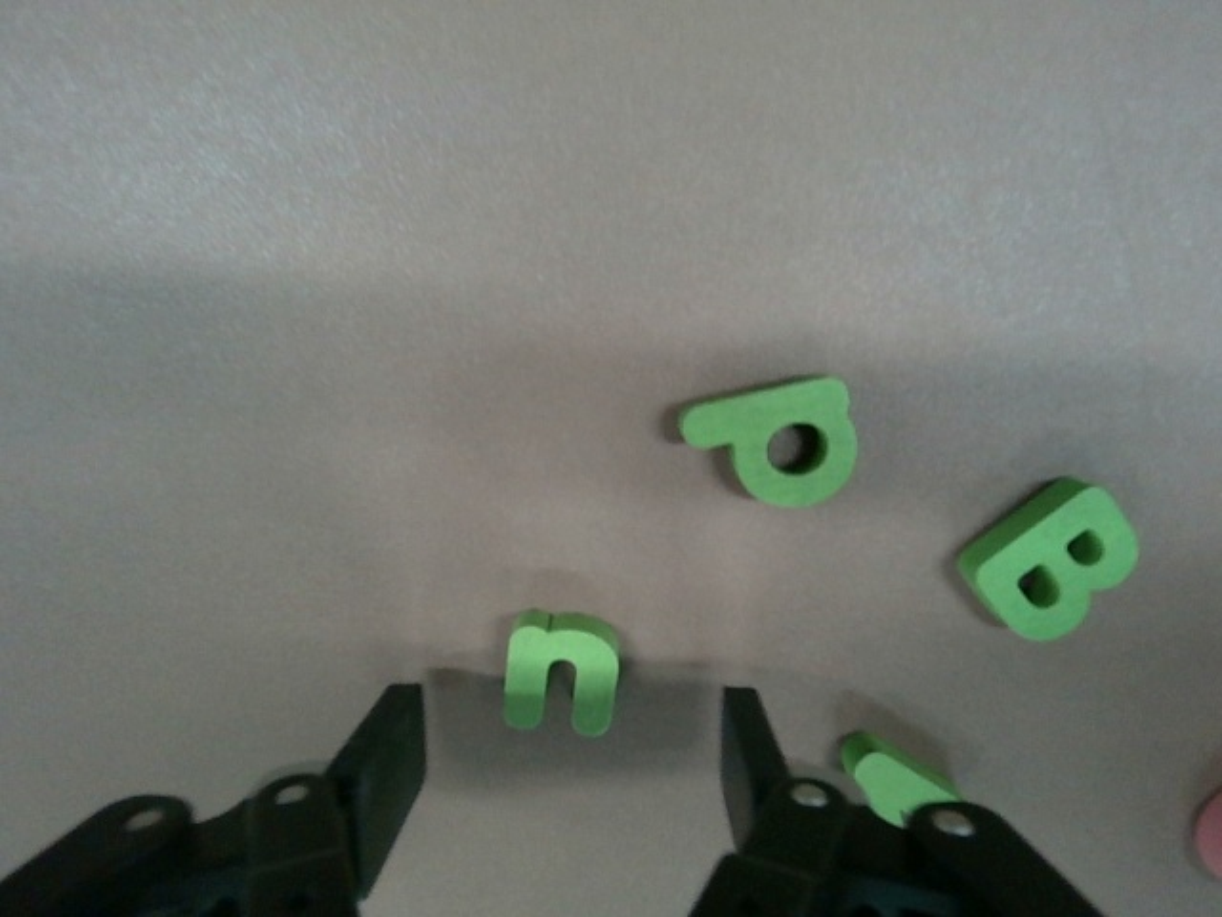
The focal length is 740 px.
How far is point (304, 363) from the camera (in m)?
0.145
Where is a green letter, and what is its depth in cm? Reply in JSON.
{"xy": [545, 639], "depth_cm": 15.2}
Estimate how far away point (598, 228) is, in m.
0.140
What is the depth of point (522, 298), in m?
0.143
